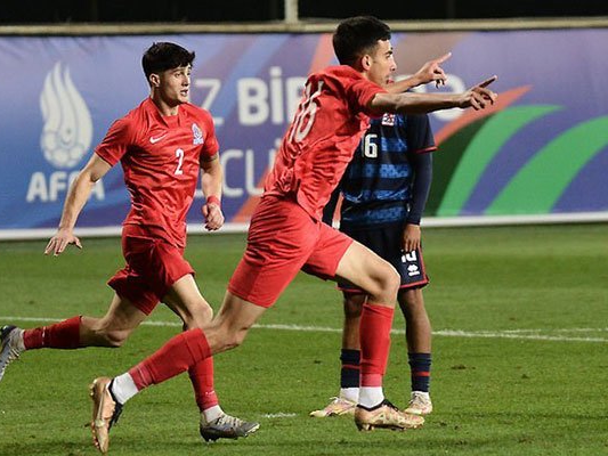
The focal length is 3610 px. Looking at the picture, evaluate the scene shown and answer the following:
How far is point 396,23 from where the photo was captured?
42.2 meters

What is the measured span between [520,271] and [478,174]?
8.00 m

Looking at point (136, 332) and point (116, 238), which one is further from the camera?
point (116, 238)

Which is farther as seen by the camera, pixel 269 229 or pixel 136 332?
pixel 136 332

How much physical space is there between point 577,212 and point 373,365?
26060 mm

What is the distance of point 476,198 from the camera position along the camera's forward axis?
42.2 meters

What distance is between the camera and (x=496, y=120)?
4231 cm

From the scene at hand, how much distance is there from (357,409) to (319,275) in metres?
0.65

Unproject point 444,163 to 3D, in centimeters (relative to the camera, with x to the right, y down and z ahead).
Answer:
(163, -75, 4206)

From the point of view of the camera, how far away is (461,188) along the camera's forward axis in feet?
138

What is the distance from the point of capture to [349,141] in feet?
54.0

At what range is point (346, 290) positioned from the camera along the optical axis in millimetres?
18531

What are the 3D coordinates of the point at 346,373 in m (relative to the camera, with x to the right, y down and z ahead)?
(0.22, 0.75, 18.66)

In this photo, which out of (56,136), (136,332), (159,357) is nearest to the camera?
(159,357)

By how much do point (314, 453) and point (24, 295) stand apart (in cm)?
1536

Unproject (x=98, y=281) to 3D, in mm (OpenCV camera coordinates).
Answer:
(-1894, 489, 33318)

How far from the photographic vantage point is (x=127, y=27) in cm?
4076

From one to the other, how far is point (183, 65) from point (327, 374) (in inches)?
159

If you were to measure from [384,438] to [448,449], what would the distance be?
90 cm

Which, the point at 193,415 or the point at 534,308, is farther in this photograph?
the point at 534,308

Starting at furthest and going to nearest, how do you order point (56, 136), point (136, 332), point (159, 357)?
1. point (56, 136)
2. point (136, 332)
3. point (159, 357)

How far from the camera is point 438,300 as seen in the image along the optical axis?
97.4 feet

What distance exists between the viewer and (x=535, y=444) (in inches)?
632
